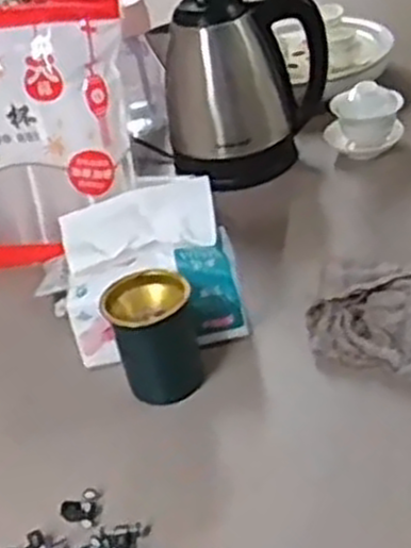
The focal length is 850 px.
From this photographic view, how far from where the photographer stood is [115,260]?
2.661 ft

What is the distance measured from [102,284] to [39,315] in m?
0.133

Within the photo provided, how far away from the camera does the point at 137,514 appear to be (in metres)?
0.672

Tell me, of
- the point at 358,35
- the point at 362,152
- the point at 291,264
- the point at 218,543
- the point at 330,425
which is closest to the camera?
the point at 218,543

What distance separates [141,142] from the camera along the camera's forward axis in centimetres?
120.2

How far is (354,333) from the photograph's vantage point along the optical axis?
2.524 ft

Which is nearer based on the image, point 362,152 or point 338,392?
point 338,392

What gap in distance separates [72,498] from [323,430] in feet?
0.695

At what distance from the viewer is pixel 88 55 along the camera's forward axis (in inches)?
34.82

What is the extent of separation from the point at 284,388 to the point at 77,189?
333mm

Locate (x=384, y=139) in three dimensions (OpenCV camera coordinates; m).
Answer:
(0.224, -0.168, 1.055)

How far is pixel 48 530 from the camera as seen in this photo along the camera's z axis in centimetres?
67.0

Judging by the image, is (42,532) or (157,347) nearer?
(42,532)

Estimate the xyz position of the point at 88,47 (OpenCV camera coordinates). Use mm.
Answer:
(-118, -231, 883)

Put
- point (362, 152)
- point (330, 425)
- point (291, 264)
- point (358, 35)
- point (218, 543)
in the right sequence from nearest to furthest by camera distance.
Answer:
point (218, 543) < point (330, 425) < point (291, 264) < point (362, 152) < point (358, 35)

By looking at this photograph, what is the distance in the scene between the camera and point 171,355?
2.508 feet

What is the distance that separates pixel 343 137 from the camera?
1068 mm

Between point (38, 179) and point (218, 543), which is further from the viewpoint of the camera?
point (38, 179)

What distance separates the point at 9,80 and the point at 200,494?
1.545 feet

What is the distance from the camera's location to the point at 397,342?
751mm

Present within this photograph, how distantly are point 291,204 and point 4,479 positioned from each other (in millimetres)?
474

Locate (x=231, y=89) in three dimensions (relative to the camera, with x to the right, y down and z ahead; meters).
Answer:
(0.032, -0.222, 1.034)

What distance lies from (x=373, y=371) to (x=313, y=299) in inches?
4.22
